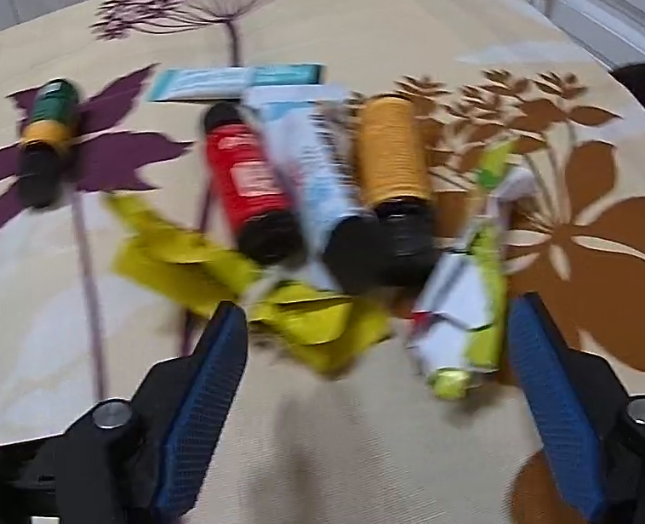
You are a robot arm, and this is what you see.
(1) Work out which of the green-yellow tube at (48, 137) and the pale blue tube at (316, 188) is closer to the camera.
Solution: The pale blue tube.
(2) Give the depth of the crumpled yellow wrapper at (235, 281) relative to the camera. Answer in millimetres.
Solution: 151 mm.
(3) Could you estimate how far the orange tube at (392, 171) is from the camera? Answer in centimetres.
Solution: 16.6 cm.
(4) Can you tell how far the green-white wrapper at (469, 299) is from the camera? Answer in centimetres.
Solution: 13.6 cm.
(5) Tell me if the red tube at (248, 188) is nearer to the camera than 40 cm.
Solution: Yep.
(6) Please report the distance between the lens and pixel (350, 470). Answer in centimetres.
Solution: 13.3 cm.
